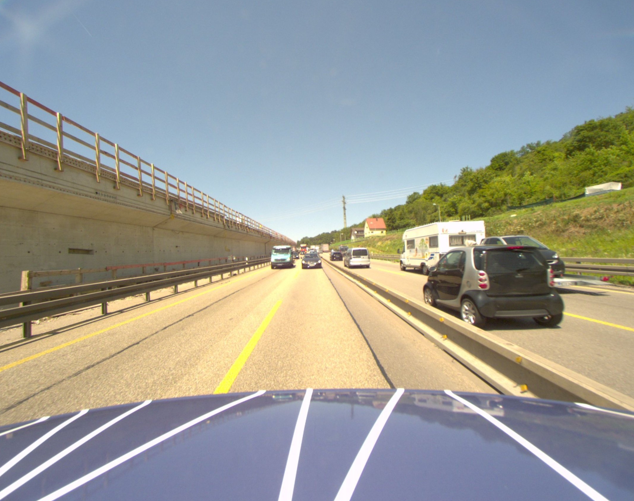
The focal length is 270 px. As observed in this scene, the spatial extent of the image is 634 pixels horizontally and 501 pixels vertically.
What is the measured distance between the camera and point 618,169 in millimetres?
47457

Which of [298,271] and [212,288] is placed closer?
[212,288]

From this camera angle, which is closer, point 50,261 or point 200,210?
point 50,261

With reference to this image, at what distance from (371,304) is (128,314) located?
7.26m

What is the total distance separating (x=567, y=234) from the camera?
28.3 m

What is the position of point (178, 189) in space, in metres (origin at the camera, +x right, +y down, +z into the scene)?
(-8.97, -3.88, 17.11)

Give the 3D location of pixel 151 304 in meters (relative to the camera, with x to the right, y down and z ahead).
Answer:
(-5.89, 1.92, 9.32)

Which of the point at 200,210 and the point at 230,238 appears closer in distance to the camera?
the point at 200,210

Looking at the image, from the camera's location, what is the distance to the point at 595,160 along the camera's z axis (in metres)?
52.8

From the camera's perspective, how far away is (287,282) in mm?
14828

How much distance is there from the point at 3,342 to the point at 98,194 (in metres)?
7.17

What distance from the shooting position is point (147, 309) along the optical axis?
27.8ft

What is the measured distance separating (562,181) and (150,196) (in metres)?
68.8

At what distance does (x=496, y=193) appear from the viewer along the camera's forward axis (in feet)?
200

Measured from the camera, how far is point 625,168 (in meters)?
46.1

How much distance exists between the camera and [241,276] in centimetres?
1968

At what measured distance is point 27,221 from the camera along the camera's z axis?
8959 mm

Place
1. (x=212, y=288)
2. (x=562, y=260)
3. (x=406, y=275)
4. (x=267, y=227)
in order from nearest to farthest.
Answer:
(x=562, y=260) < (x=212, y=288) < (x=406, y=275) < (x=267, y=227)

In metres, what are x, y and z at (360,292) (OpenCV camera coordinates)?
(1.68, 1.65, 10.63)

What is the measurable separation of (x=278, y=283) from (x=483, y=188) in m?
79.7

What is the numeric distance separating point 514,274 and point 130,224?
53.4 feet

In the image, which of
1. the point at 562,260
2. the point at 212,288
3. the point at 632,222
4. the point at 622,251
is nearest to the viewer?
the point at 562,260

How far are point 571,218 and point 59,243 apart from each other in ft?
135
